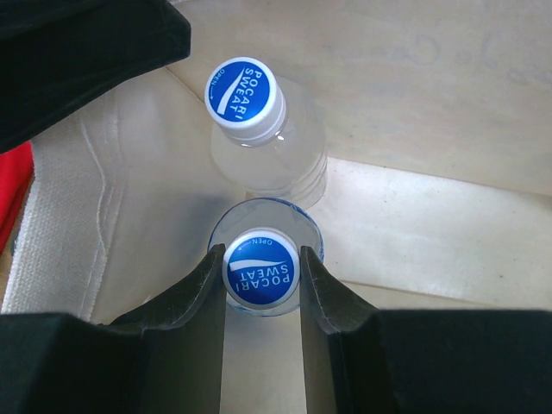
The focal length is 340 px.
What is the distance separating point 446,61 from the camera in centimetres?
14.9

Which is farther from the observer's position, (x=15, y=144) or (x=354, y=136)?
(x=354, y=136)

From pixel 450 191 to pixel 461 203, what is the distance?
14 mm

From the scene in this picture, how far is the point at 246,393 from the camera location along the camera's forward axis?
0.32 m

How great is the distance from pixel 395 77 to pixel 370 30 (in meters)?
0.04

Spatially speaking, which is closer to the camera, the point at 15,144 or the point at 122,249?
the point at 15,144

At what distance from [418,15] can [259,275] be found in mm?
112

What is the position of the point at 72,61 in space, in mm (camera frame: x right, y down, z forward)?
(-55, -39, 90)

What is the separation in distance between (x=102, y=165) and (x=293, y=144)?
0.284ft

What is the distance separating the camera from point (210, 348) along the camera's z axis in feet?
0.34

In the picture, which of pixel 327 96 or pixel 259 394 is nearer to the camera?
pixel 327 96

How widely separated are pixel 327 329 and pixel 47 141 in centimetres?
8.8

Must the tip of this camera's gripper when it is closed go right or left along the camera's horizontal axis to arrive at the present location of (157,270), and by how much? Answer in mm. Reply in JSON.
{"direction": "left", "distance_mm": 47}

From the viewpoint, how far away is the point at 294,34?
0.14 m

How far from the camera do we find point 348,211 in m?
0.32

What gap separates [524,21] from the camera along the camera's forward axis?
119 mm

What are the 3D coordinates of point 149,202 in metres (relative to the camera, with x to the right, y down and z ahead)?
(-0.051, -0.003, 0.133)

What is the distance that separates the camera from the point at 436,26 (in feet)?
0.42

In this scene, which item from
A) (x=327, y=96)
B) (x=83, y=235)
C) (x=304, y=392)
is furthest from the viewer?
(x=304, y=392)

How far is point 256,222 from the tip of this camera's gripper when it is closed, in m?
0.02

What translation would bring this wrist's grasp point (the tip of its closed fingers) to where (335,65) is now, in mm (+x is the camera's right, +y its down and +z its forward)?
(34, -90, 16)

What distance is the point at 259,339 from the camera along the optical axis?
0.33 meters

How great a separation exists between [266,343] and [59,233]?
0.871 feet

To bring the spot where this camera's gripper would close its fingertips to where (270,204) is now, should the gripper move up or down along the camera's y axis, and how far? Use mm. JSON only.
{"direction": "up", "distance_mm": 22}

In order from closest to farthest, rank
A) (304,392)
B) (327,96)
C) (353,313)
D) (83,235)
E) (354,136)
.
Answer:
(353,313), (83,235), (327,96), (354,136), (304,392)

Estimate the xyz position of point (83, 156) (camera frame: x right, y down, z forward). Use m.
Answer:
(-0.059, -0.016, 0.101)

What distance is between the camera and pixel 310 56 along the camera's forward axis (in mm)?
159
